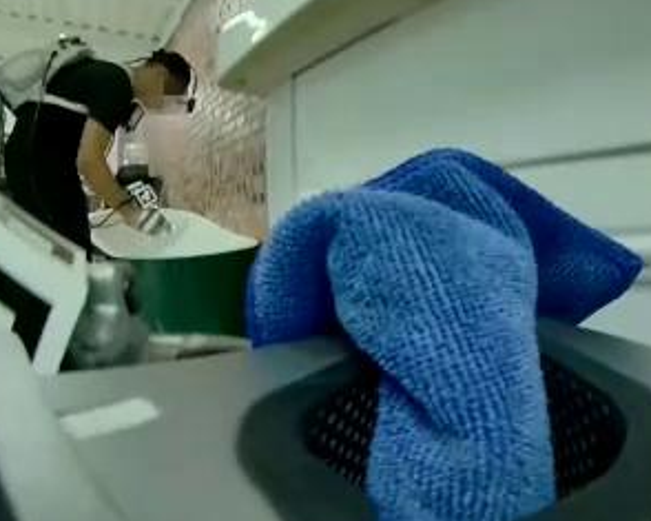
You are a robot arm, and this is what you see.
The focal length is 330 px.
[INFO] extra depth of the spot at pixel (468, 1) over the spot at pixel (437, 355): 4.6cm.
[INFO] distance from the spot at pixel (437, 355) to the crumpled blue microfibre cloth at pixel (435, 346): 0.2cm.
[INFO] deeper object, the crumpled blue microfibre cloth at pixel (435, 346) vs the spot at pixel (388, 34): The spot at pixel (388, 34).
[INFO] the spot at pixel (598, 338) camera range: 7.2cm.
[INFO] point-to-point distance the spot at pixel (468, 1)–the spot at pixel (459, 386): 16.0cm.
